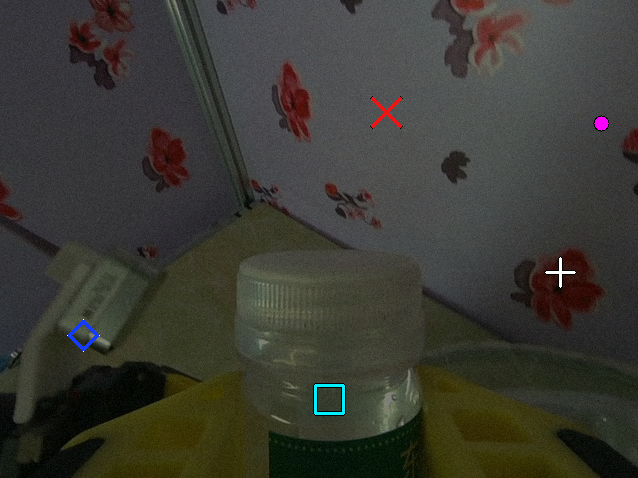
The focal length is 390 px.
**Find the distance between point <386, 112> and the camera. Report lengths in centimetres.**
about 45.8 centimeters

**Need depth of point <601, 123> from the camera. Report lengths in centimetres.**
about 31.0 centimeters

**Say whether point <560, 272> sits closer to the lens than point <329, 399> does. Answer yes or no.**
no

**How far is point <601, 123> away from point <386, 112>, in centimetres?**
about 21.8 centimeters

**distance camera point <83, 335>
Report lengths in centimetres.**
about 16.0 centimeters

